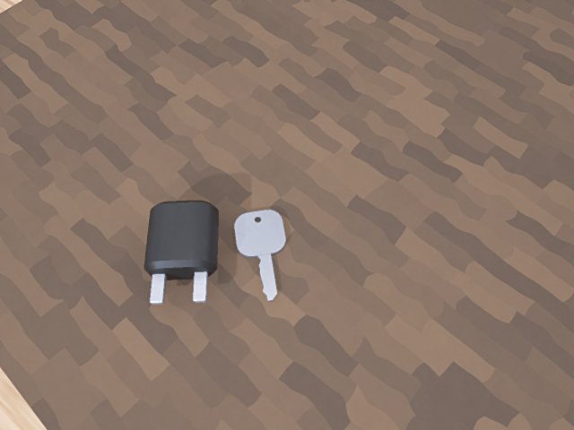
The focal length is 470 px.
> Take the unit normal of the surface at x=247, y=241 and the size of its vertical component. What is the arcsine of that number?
approximately 90°
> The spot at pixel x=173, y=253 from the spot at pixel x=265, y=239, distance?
approximately 5 cm
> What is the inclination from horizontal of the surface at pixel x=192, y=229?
approximately 4°
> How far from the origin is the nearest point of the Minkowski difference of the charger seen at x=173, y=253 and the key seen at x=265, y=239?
approximately 1 cm
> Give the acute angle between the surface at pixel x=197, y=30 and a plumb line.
approximately 90°
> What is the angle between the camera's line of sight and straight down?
approximately 28°
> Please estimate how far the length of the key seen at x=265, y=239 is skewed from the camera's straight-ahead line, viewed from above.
approximately 7°
